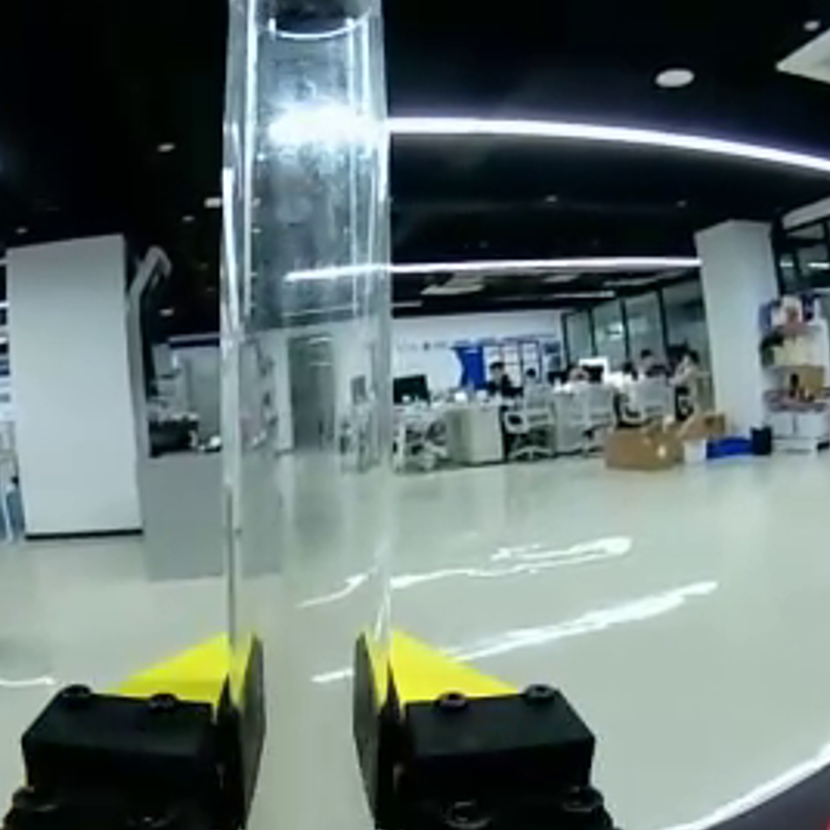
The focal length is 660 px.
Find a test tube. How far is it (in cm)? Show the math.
Pixel: (301, 78)
Opposite edges: (230, 534), (385, 534)
Apparent span = 385 − 230 = 155 px
Real span ≈ 2.3 cm
Depth = focal length × real span / apparent span = 660 × 2.3 / 155 = 9.8 cm
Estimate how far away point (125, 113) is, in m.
3.39
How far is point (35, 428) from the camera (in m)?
4.68
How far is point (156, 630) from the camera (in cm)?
282.1
